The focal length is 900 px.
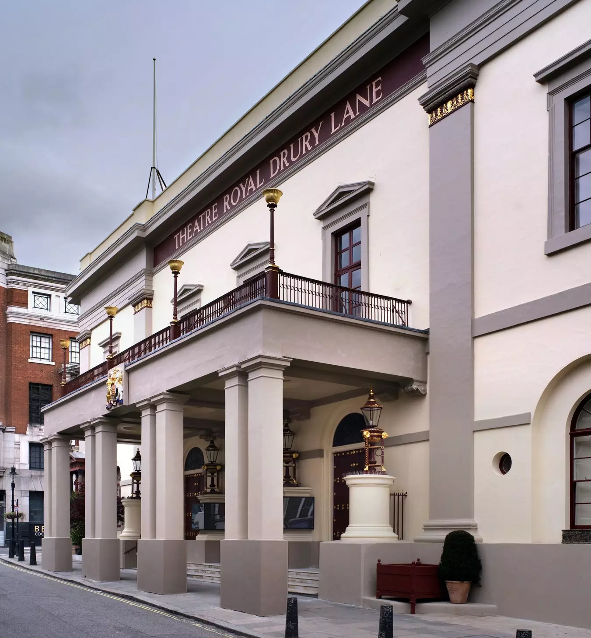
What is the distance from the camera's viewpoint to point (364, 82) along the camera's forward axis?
69.2ft

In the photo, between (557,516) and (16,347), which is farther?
(16,347)

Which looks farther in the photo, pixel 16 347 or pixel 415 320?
pixel 16 347

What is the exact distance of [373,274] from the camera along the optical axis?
20.3 metres

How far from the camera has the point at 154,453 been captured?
69.9ft

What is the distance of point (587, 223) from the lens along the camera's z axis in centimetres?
1511

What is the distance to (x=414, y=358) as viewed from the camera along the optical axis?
1818 centimetres

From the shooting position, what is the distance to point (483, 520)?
16154 millimetres

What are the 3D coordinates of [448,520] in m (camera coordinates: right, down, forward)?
(2.85, 3.76, 16.84)

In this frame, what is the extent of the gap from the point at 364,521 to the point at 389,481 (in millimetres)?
919

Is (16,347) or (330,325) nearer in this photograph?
(330,325)

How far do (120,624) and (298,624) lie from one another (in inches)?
121

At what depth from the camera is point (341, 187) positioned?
2137 cm

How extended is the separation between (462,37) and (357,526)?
984cm

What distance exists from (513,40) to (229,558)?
11088 millimetres

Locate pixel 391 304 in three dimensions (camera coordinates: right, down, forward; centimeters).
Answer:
(204, -32, 1905)

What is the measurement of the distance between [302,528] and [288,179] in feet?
29.7

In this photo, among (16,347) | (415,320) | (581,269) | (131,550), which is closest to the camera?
(581,269)

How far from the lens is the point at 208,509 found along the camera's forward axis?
26285mm

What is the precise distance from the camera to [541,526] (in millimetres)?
15134

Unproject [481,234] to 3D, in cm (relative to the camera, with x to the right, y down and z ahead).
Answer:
(355, -162, 1707)

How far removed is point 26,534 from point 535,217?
159 ft

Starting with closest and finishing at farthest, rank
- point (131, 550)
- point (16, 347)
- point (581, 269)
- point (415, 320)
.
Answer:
point (581, 269)
point (415, 320)
point (131, 550)
point (16, 347)
